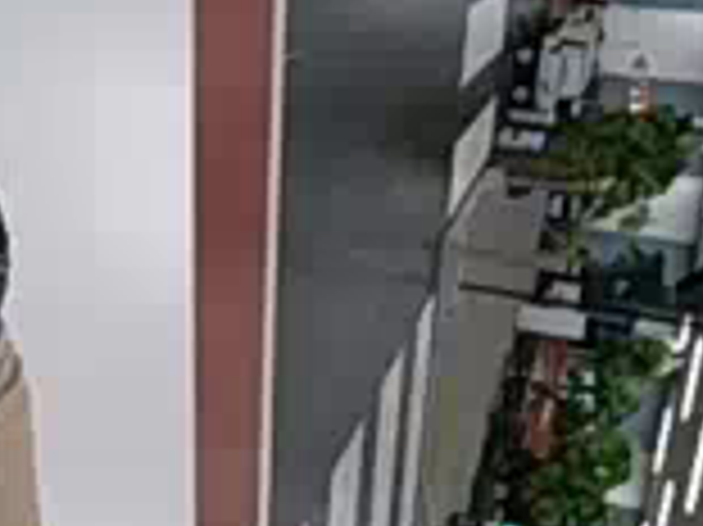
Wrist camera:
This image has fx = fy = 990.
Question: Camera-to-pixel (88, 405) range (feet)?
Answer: 1.8 ft.

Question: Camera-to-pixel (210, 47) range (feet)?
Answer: 9.1 ft.

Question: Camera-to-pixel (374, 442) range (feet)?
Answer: 18.5 ft.

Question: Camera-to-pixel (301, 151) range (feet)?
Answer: 12.0 ft.

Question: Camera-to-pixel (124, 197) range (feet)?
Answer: 1.8 ft.

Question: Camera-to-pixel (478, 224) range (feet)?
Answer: 26.2 ft.

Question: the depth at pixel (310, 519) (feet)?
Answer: 14.8 ft.

